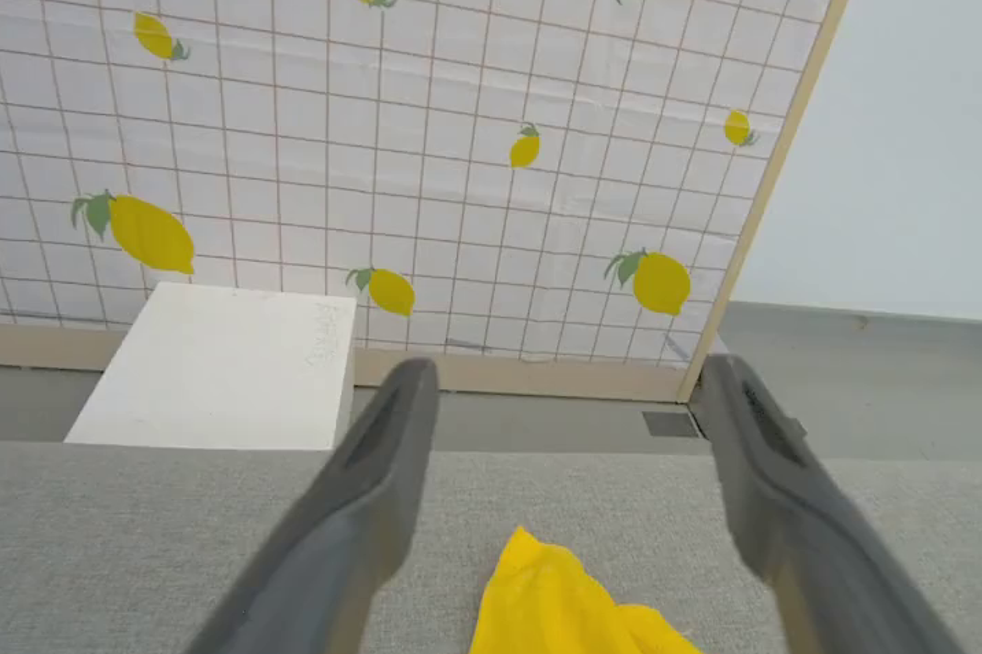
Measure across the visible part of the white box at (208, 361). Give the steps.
Real span ≈ 23.2 cm
Edges: (112, 357), (352, 369)
Span in the image = sqrt((352 - 112)^2 + (369 - 357)^2) = 240 px
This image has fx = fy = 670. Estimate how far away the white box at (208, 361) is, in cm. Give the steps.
Depth = focal length * real span / span in the image = 670 * 23.2 / 240 = 64.8 cm
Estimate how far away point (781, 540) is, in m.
0.075
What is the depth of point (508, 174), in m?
0.740
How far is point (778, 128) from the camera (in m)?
0.755
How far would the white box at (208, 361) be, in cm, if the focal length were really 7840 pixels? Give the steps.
Depth = focal length * real span / span in the image = 7840 * 23.2 / 240 = 757.9 cm
